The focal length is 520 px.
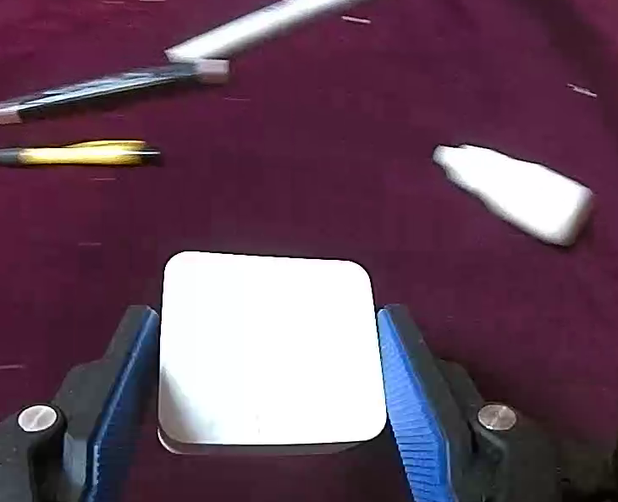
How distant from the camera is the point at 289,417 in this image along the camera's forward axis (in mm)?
101

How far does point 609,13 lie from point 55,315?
0.341m

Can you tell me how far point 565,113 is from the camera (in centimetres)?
24.5

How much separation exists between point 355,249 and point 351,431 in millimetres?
127

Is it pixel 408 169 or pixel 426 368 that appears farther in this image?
pixel 408 169

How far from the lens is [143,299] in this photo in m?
0.219

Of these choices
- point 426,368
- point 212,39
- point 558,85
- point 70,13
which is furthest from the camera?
point 70,13

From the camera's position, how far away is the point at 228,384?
104 millimetres

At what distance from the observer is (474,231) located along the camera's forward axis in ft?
0.717

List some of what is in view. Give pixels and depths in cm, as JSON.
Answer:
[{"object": "black marker", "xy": [106, 93], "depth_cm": 27.8}, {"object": "white bottle", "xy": [516, 192], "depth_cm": 20.5}, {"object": "yellow pen", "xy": [68, 154], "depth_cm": 26.0}, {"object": "white tube", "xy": [284, 19], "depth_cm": 29.5}, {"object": "white charger block", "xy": [271, 347], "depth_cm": 11.0}]

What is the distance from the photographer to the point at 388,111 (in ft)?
0.850

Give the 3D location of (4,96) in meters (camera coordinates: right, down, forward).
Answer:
(-0.213, -0.104, 0.309)

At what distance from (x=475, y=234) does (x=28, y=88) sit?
298 millimetres

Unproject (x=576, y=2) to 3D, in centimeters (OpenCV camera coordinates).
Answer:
(16.2, -13.9, 25.4)

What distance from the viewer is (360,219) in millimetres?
228

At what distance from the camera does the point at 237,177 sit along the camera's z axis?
248mm

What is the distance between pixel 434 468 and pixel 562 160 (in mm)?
202

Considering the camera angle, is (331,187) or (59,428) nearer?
(59,428)
